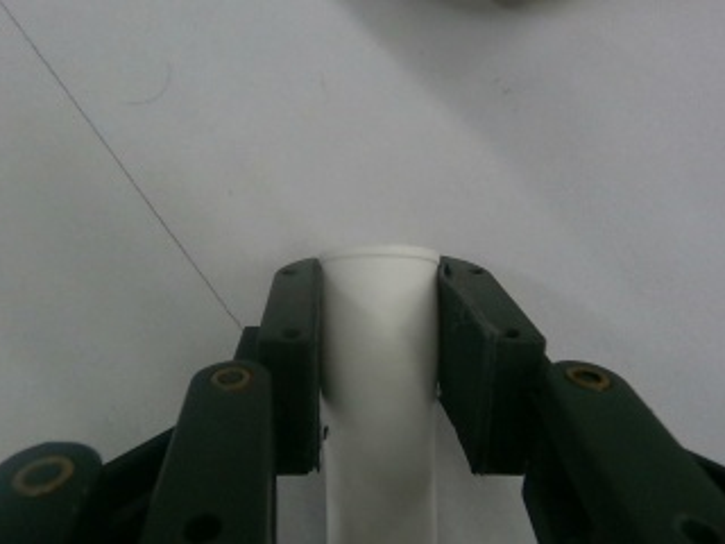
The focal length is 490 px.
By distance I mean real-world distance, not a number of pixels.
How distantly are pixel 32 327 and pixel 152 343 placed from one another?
1.19 inches

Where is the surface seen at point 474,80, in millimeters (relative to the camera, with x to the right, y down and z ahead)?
(28, -48, 125)

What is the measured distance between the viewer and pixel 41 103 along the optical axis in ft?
0.407

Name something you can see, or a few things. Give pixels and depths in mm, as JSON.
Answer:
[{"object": "white table sheet", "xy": [26, 341], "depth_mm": 113}]

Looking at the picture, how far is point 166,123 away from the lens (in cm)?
12.3

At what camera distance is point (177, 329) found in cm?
11.3

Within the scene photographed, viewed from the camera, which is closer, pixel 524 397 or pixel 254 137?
pixel 524 397

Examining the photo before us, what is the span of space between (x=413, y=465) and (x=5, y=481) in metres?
0.060

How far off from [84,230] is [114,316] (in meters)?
0.023

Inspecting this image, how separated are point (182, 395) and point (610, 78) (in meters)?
0.128

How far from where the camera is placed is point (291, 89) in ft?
0.408

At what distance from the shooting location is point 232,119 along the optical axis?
0.123 meters

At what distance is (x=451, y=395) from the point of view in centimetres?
8.6

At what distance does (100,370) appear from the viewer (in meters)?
0.111

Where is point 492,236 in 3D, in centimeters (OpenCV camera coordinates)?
(3.0, -0.8, 11.7)

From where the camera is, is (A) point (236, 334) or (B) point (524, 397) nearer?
(B) point (524, 397)

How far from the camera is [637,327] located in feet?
0.373
